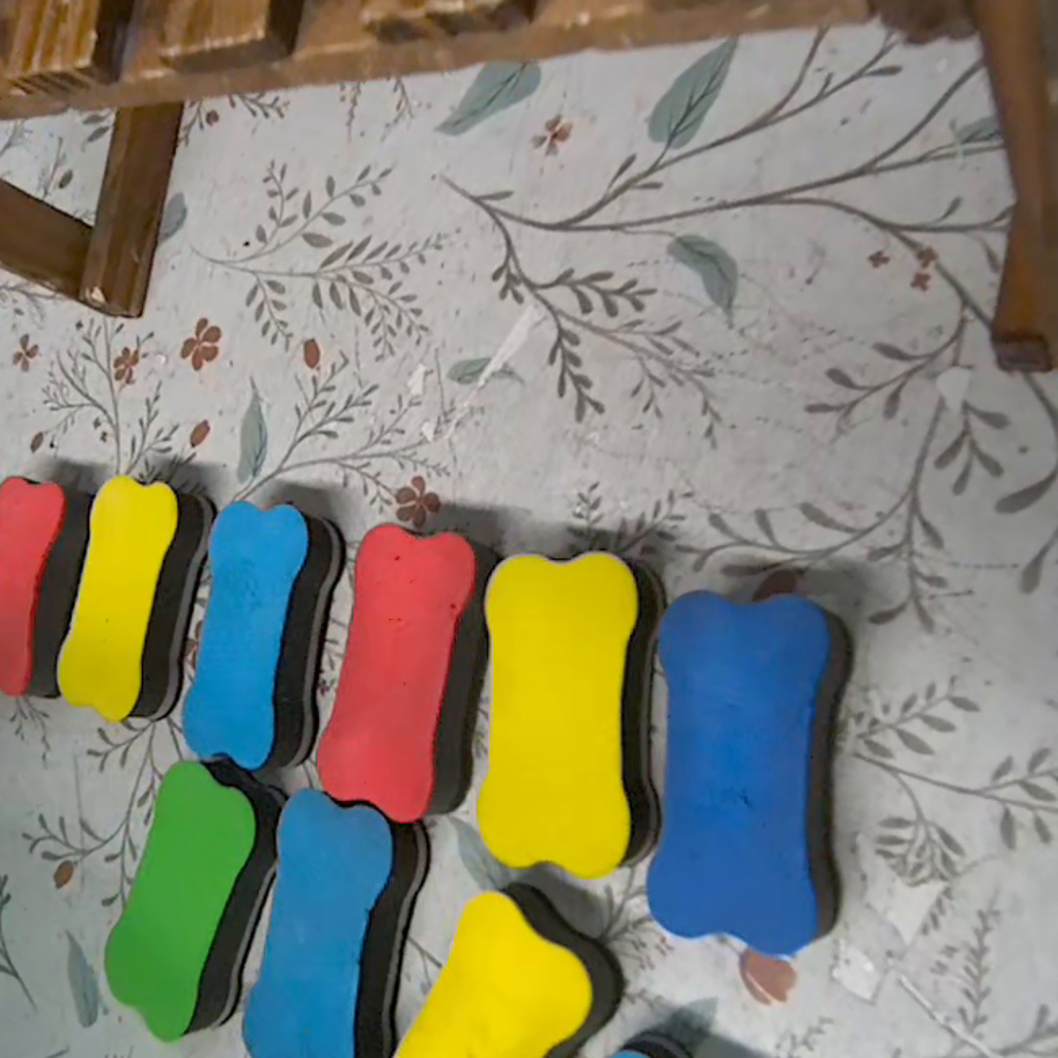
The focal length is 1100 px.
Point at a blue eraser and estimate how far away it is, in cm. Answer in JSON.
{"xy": [757, 660], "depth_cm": 23.7}
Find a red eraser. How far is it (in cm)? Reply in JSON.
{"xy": [409, 673], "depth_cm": 28.7}
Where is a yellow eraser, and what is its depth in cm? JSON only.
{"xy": [529, 985], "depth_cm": 25.8}
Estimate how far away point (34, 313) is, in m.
0.429
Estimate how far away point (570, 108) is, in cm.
30.7
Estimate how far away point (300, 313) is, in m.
0.354
